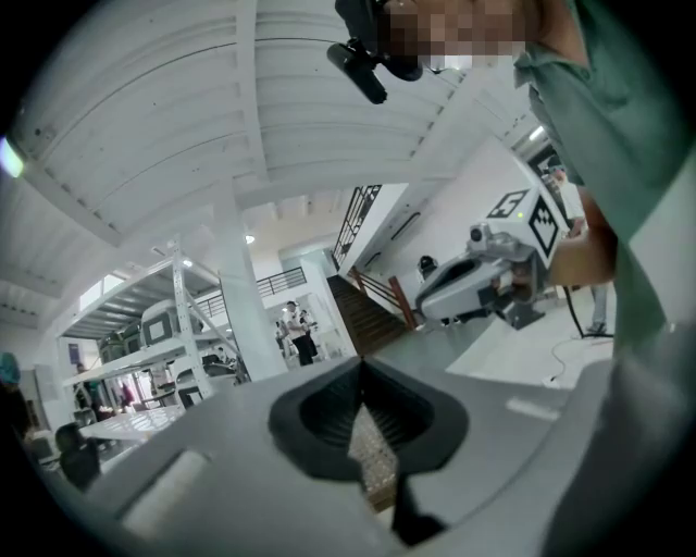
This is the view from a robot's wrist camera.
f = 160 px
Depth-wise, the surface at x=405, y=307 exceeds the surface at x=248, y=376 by 274 cm.
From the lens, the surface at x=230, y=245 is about 114 cm away.
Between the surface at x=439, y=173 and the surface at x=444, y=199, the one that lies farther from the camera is the surface at x=444, y=199.
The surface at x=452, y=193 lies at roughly 282 cm from the camera.
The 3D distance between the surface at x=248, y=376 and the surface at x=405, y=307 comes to 338 cm.
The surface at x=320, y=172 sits 158 cm from the camera.
